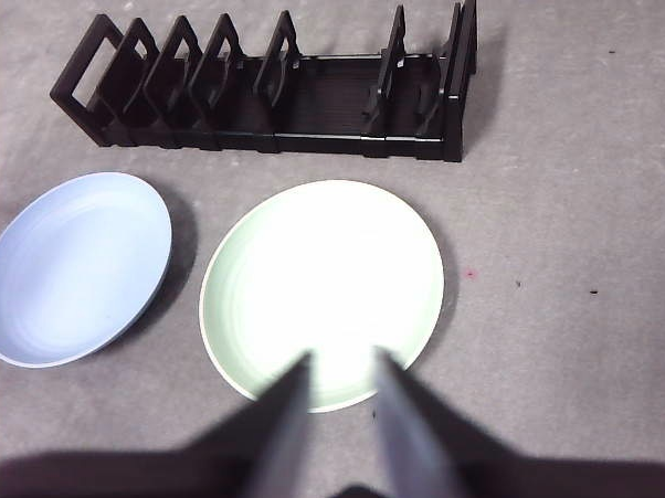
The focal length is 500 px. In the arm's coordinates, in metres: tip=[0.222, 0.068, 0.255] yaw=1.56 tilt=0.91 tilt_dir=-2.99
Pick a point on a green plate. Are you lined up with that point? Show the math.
Green plate: pixel (319, 276)
Where the gripper would land if lowered straight down: (419, 477)
Gap right in the image ~ -0.074 m
Gap up in the image ~ 0.160 m
Image right, in the arm's axes = (cos(yaw), sin(yaw)) = (cos(1.56), sin(1.56)) = (0.011, 1.000)
Image up, in the arm's axes = (-sin(yaw), cos(yaw)) = (-1.000, 0.011)
Move = gap right * image right + gap up * image up = -0.074 * (0.011, 1.000) + 0.160 * (-1.000, 0.011) = (-0.161, -0.072) m
Target = tip + move = (0.222, 0.068) + (-0.161, -0.072) = (0.061, -0.004) m
Length of the move = sqrt((-0.161)**2 + (-0.072)**2) = 0.176 m
Lined up (within 0.02 m)? 0.176 >= 0.02, so no
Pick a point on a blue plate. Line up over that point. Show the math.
Blue plate: pixel (78, 272)
Where the gripper would land if lowered straight down: (419, 477)
Gap right in the image ~ -0.313 m
Gap up in the image ~ 0.189 m
Image right, in the arm's axes = (cos(yaw), sin(yaw)) = (cos(1.56), sin(1.56)) = (0.011, 1.000)
Image up, in the arm's axes = (-sin(yaw), cos(yaw)) = (-1.000, 0.011)
Move = gap right * image right + gap up * image up = -0.313 * (0.011, 1.000) + 0.189 * (-1.000, 0.011) = (-0.192, -0.311) m
Target = tip + move = (0.222, 0.068) + (-0.192, -0.311) = (0.030, -0.243) m
Length of the move = sqrt((-0.192)**2 + (-0.311)**2) = 0.365 m
Lined up already (within 0.02 m)? 0.365 >= 0.02, so no
